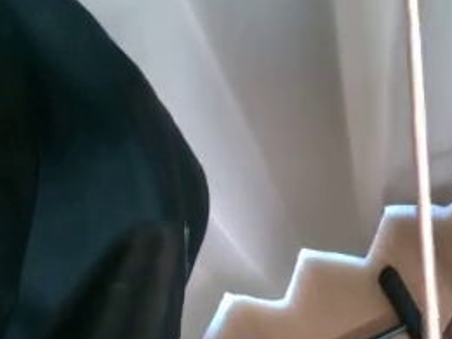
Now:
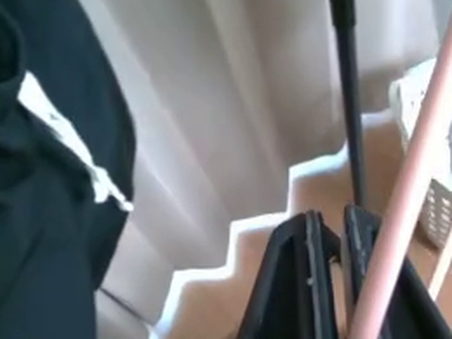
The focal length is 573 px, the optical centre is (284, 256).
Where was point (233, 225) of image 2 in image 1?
[303, 252]
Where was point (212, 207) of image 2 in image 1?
[284, 240]
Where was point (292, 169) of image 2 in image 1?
[389, 209]
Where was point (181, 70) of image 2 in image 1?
[285, 111]
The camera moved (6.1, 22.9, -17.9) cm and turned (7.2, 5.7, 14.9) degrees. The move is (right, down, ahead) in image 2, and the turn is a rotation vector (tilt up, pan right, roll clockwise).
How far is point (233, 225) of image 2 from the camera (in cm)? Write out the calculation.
Match in image 1: (303, 252)
Lens distortion: small
With the camera's turn undone = (303, 252) rotated by (-7.2, -5.7, -14.9) degrees = (254, 326)
Parallax in y = 326 - 225 = 101 px
Pixels from centre = 326 - 256 = 70 px
Depth = (focal length · move down - pixels from centre · move ahead) / parallax = (573 · 22.9 - 70 · (-17.9)) / 101 = (13121.7 - (-1253)) / 101 = 14374.7 / 101 = 142.3 cm
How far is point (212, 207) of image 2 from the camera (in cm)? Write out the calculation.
Match in image 1: (284, 240)
Lens distortion: small
With the camera's turn undone = (284, 240) rotated by (-7.2, -5.7, -14.9) degrees = (232, 320)
Parallax in y = 320 - 207 = 113 px
Pixels from centre = 320 - 256 = 64 px
Depth = (focal length · move down - pixels from centre · move ahead) / parallax = (573 · 22.9 - 64 · (-17.9)) / 113 = (13121.7 - (-1145.6)) / 113 = 14267.3 / 113 = 126.3 cm
